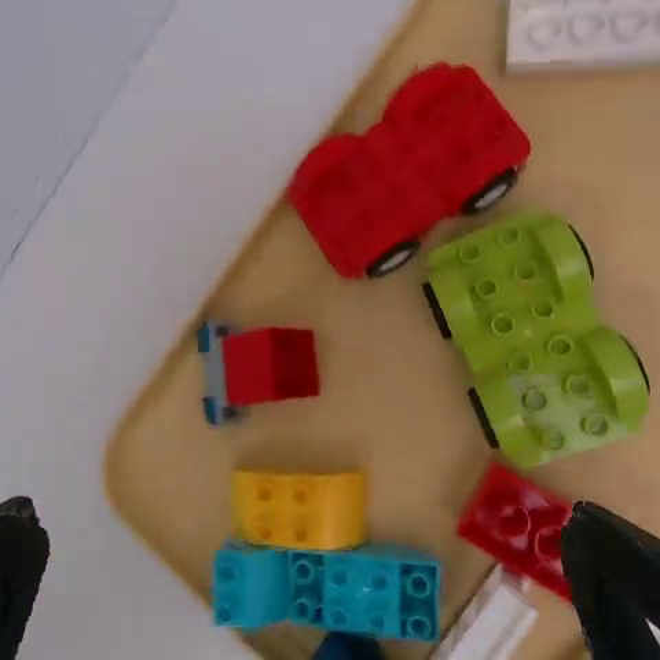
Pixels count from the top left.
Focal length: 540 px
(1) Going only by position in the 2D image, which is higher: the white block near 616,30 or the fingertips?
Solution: the white block near 616,30
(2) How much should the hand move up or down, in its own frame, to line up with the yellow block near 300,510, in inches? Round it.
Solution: down by 4
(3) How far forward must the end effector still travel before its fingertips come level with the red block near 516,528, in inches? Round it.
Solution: 3
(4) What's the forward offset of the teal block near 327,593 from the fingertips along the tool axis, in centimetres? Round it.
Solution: 9
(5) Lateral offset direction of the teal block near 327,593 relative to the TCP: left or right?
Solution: right
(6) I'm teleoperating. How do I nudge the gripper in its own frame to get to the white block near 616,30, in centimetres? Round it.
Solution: right by 13, up by 9, forward by 18
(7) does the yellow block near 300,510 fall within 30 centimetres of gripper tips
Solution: yes
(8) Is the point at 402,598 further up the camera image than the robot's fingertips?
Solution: no
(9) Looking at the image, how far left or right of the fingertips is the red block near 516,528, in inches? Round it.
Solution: right by 3
